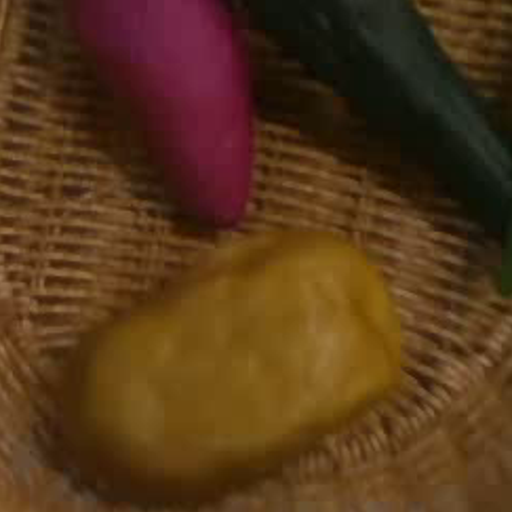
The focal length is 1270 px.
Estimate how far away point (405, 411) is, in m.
0.356
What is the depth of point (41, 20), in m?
0.387
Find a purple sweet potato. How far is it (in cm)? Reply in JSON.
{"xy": [152, 20], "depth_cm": 33.1}
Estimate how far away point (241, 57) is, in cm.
34.6
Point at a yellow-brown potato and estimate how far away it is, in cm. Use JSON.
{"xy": [253, 357], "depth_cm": 31.5}
